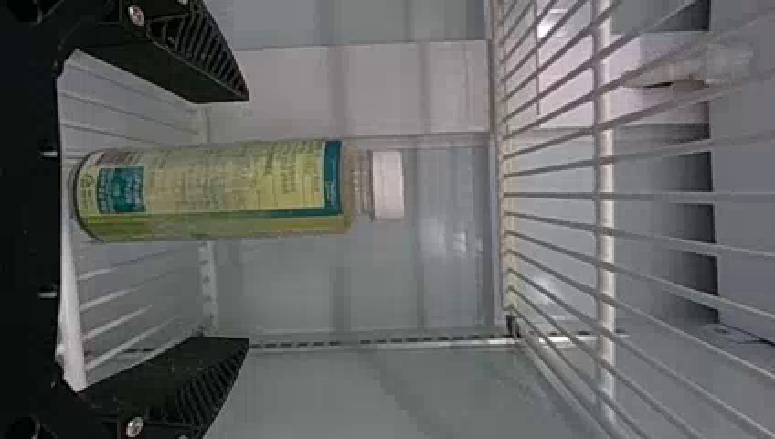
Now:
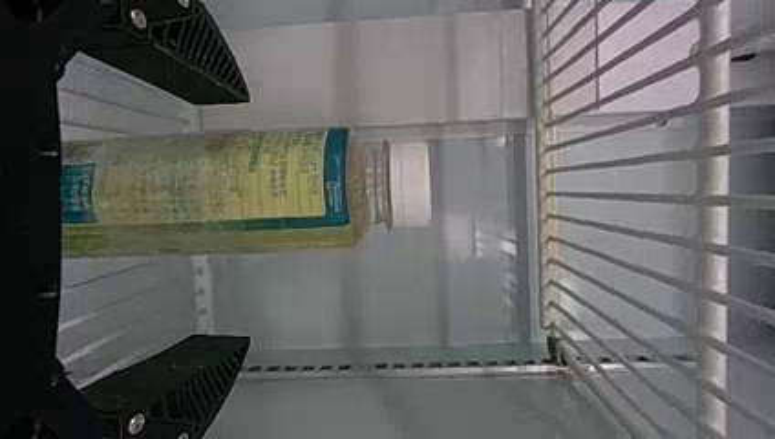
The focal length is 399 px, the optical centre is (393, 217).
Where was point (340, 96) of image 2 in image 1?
[331, 110]
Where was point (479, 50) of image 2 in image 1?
[449, 73]
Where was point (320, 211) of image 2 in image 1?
[320, 203]
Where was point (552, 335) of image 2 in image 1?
[510, 315]
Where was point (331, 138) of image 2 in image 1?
[328, 147]
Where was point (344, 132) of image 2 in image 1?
[338, 143]
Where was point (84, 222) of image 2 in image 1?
[135, 211]
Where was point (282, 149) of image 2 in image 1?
[291, 156]
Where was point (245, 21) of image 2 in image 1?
[248, 43]
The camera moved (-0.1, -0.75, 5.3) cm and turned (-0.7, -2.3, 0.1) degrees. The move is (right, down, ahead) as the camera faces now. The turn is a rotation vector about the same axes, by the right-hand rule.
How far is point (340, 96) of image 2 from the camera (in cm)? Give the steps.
Match in image 1: (331, 110)
Lens distortion: small
With the camera's turn undone = (331, 110) rotated by (0.7, 2.3, -0.1) degrees = (347, 105)
Shift in y = 105 − 96 = 9 px, too small to triangulate
Estimated depth ≈ 31.9 cm
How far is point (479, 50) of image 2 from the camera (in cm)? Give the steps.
Match in image 1: (449, 73)
Lens distortion: small
With the camera's turn undone = (449, 73) rotated by (0.7, 2.3, -0.1) degrees = (465, 66)
Shift in y = 66 − 50 = 16 px
Pixels from centre = 66 − 217 = -151 px
Depth = (focal length × move down − pixels from centre × move ahead) / shift = (399 × (-0.75) − (-151) × 5.3) / 16 = (-299.25 − (-800.3)) / 16 = 501.05 / 16 = 31.3 cm
